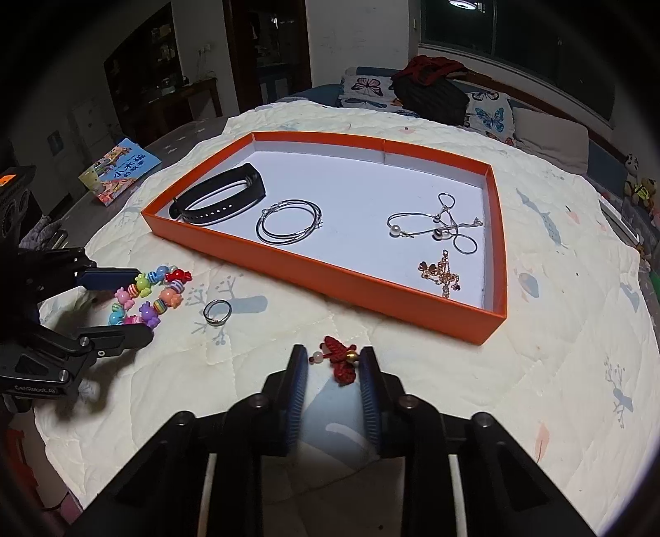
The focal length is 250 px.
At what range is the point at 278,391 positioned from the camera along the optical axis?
8.5 cm

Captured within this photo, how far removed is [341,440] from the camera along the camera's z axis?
0.301 feet

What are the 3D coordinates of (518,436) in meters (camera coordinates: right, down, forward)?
(0.089, 0.072, 0.079)

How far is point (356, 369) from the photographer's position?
11.1cm

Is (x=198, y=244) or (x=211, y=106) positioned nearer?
(x=198, y=244)

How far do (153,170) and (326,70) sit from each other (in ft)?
5.89

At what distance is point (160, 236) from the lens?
0.635 feet

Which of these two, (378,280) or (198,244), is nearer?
(378,280)

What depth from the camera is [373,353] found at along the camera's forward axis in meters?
0.11

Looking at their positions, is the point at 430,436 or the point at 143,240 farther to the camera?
the point at 143,240

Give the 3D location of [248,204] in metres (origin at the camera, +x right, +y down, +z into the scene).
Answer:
(-0.071, -0.069, 0.204)

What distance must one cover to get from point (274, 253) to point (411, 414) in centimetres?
9.8

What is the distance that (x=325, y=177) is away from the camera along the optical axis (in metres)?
0.22

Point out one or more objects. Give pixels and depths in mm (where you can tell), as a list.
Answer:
- quilt (536,371): 98 mm
- orange tray (322,281): 129 mm
- pearl necklace (437,227)
- red knotted charm (338,360): 113 mm
- gold chain (444,272)

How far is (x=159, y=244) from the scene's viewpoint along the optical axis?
18.8cm

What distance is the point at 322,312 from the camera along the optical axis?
0.13m

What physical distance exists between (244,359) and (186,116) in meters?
3.18

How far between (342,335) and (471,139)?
1.241ft
